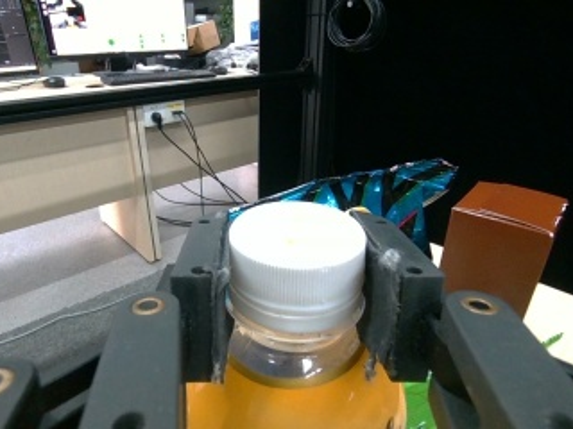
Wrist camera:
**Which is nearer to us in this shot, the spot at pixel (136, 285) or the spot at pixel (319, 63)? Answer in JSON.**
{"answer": "spot at pixel (319, 63)"}

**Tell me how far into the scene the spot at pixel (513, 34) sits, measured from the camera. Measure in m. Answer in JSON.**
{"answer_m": 0.95}

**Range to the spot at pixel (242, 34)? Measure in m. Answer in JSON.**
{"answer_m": 2.28}

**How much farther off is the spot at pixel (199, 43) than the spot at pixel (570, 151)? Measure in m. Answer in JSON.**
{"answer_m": 0.83}

